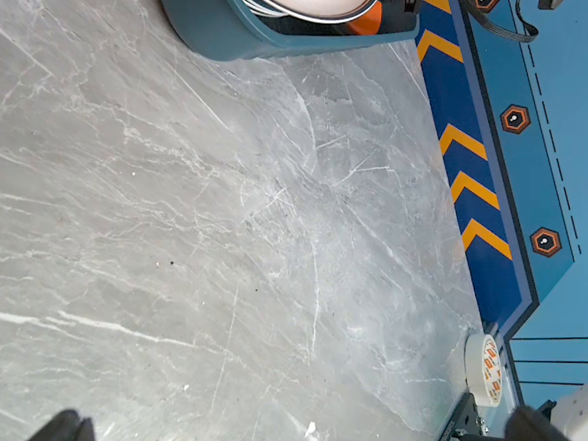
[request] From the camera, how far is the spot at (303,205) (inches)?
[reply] 15.2
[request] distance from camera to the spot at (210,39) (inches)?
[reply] 11.1
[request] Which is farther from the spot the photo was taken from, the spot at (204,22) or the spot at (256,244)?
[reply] spot at (256,244)
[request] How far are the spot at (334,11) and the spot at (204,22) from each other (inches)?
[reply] 4.5
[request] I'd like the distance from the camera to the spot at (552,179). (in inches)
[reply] 27.5
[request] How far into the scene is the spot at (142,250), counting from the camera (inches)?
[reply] 10.1
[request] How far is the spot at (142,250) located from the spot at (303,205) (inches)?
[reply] 6.5
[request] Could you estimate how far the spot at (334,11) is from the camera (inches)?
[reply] 13.1
